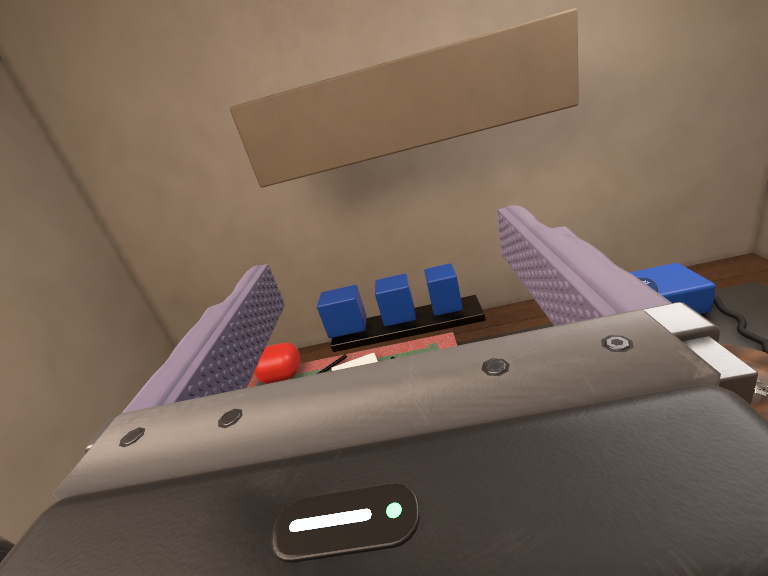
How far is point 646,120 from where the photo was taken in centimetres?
218.8

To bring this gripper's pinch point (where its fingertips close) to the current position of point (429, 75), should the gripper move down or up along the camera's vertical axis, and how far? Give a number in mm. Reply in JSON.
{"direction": "up", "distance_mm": 829}

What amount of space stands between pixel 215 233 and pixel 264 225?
1.081 ft

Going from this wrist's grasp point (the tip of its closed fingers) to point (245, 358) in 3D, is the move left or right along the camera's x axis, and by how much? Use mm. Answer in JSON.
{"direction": "left", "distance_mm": 53}

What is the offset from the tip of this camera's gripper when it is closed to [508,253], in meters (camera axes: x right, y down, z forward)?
(0.055, -0.002, -0.015)

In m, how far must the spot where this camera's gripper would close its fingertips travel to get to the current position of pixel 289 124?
1.61

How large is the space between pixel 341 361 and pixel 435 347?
0.30 m

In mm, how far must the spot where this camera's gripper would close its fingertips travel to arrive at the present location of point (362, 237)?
2341

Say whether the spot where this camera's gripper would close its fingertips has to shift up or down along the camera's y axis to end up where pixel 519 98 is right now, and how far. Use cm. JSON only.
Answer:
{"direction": "up", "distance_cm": 75.7}

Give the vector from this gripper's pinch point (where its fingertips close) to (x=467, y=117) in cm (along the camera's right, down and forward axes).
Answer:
(34.6, -69.3, 140.2)

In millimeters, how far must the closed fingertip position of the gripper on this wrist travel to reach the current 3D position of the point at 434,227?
2340

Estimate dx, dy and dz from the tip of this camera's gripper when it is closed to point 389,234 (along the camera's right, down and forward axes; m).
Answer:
(0.035, -0.335, 2.307)

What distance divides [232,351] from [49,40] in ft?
9.33

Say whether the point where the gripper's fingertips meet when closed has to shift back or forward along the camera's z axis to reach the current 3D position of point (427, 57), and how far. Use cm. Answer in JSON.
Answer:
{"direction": "forward", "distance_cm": 130.4}

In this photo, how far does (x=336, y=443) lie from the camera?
6.1 cm

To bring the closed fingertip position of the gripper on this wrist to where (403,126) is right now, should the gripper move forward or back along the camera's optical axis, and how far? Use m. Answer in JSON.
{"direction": "forward", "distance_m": 1.416}

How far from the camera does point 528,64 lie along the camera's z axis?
1.50 m

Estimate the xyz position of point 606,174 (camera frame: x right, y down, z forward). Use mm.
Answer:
(1352, -689, 2325)

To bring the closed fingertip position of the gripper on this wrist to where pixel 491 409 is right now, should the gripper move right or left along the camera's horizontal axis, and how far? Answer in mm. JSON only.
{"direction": "right", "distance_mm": 16}

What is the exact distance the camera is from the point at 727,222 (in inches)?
97.04
